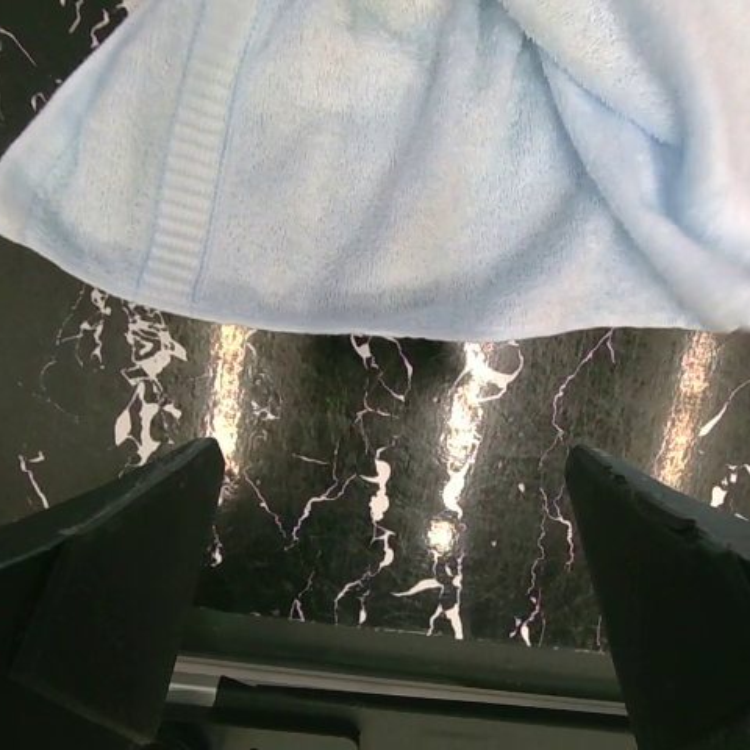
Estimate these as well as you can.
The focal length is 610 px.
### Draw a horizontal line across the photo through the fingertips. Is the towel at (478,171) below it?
no

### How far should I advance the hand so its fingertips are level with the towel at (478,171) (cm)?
~13.5 centimetres

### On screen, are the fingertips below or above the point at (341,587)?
above

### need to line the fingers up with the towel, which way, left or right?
right

